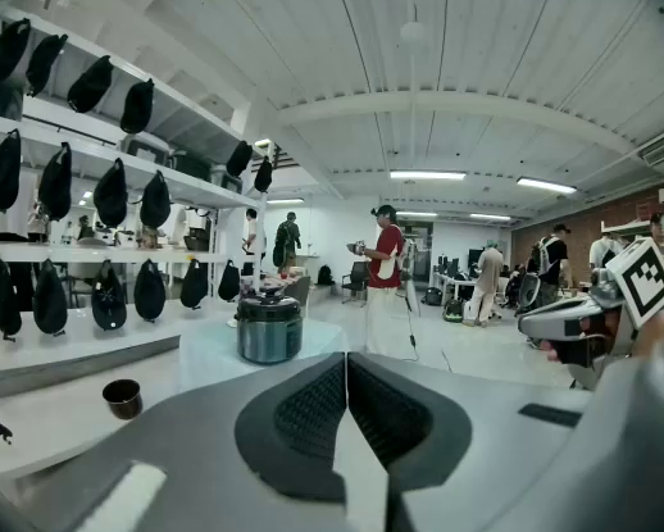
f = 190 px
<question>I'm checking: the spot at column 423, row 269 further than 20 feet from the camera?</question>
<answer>Nope.</answer>
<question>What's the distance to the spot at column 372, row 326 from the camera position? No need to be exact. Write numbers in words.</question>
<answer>Six feet.</answer>
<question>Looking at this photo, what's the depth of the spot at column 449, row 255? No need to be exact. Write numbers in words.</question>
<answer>Sixteen feet.</answer>
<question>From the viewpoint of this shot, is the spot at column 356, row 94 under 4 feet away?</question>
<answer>Nope.</answer>
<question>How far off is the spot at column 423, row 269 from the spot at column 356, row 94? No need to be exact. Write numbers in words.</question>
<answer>Fifteen feet.</answer>
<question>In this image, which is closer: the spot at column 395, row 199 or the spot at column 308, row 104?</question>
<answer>The spot at column 308, row 104.</answer>
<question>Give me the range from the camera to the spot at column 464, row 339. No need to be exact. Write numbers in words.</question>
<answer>Eight feet.</answer>
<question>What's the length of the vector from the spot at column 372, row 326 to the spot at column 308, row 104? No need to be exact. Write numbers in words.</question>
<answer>Nine feet.</answer>
